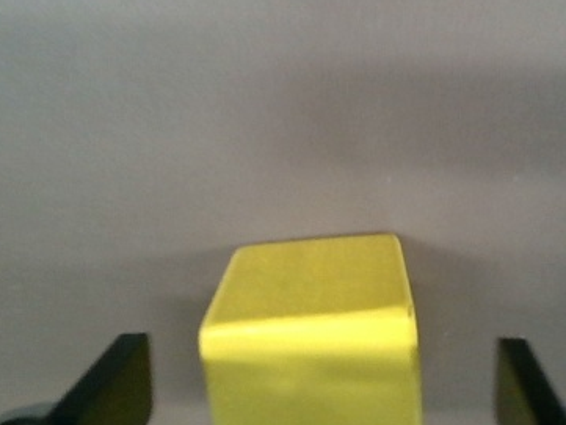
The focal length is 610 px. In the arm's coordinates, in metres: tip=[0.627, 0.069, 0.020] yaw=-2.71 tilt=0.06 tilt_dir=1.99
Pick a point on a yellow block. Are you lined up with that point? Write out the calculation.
Yellow block: at (308, 336)
Spot straight below the gripper: (329, 355)
Offset right in the image ≈ -0.003 m
Offset up in the image ≈ 0.020 m
Image right, in the arm's axes = (cos(yaw), sin(yaw)) = (cos(-2.71), sin(-2.71)) = (-0.908, -0.418)
Image up, in the arm's axes = (-sin(yaw), cos(yaw)) = (0.418, -0.908)
Move = offset right * image right + offset up * image up = -0.003 * (-0.908, -0.418) + 0.020 * (0.418, -0.908) = (0.011, -0.017) m
Target = tip + move = (0.627, 0.069) + (0.011, -0.017) = (0.638, 0.052) m
Length of the move = sqrt(0.011^2 + (-0.017)^2) = 0.02025 m
Lined up (within 0.02 m)? 0.02025 >= 0.02, so no
